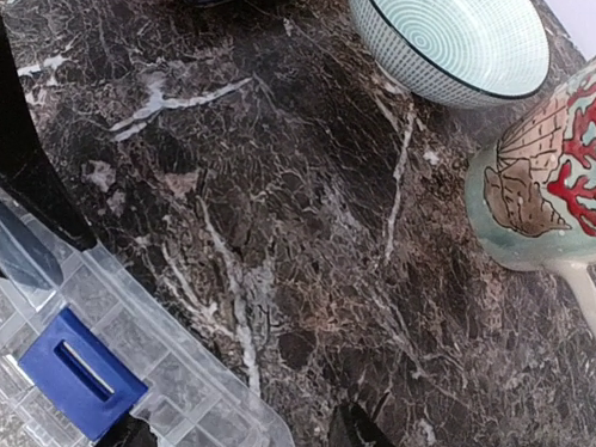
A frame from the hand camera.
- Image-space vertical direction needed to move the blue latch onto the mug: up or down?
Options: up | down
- up
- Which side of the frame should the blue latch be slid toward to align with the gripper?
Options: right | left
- right
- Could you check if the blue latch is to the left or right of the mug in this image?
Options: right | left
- left
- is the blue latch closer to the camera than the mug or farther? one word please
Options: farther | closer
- closer
